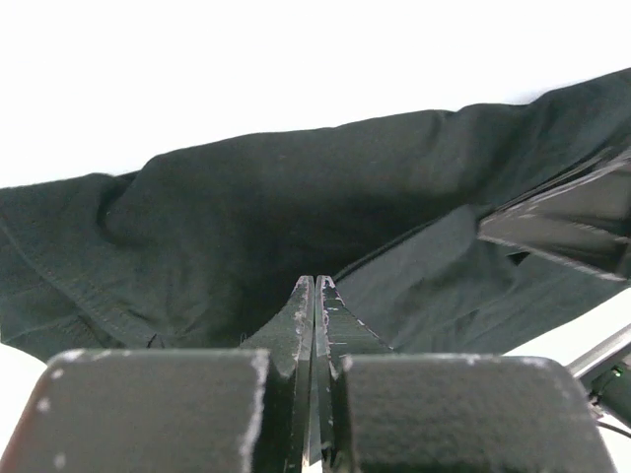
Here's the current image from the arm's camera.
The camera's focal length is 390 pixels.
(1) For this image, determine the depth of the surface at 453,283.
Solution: 28.3 cm
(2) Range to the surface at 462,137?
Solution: 24.7 cm
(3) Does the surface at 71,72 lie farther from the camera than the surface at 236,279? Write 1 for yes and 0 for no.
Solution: 0
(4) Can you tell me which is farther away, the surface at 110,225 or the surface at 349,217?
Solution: the surface at 349,217
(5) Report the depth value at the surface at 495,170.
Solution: 26.8 cm
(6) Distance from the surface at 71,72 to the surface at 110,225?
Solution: 6.2 cm
